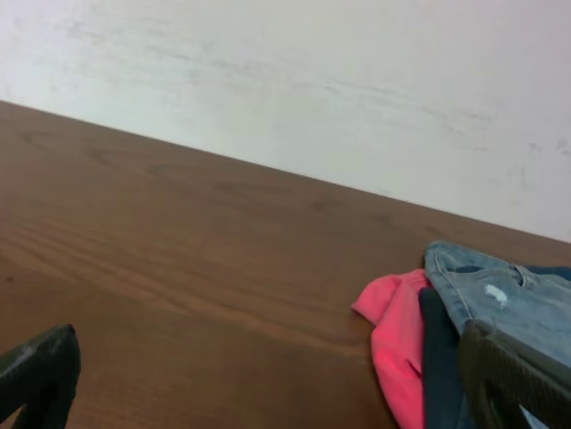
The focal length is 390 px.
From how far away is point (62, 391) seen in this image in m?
0.086

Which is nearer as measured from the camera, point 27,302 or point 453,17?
point 27,302

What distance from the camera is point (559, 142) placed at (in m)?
0.558

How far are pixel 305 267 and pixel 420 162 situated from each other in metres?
0.288

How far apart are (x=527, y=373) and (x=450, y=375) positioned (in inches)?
8.94

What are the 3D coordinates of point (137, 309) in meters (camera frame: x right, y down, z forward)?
(-0.125, 0.080, 0.318)

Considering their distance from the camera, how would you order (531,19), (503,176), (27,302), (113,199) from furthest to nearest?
(503,176)
(531,19)
(113,199)
(27,302)

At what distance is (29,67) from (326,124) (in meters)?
0.495

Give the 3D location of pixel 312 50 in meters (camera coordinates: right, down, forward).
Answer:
(0.037, -0.231, 0.545)

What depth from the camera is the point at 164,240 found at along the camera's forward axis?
408 millimetres

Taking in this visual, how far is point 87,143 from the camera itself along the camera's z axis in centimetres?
56.7

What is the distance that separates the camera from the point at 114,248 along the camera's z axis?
14.87 inches

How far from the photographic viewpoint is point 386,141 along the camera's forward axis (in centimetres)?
58.8

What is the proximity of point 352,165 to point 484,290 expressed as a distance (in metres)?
0.302

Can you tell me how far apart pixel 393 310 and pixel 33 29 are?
66.1 centimetres

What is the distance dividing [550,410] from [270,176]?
0.542 meters

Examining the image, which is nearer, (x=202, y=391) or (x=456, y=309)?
(x=202, y=391)

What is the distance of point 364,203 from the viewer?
1.933 ft

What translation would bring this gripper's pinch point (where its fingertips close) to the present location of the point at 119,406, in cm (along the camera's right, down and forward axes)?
(-10.3, 9.1, 15.0)

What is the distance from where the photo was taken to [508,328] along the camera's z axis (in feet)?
1.043

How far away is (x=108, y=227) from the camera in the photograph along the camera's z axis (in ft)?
1.327

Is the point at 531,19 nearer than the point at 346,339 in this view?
No

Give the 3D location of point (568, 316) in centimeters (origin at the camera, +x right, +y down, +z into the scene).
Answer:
(25.3, 9.1, 35.8)

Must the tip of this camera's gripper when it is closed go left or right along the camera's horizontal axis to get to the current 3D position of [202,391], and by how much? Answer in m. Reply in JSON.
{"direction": "left", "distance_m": 0.053}

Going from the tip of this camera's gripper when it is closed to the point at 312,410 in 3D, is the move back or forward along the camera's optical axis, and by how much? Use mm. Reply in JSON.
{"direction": "forward", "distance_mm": 181}

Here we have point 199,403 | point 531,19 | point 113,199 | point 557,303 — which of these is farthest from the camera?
point 531,19

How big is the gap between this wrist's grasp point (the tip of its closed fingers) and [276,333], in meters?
0.246
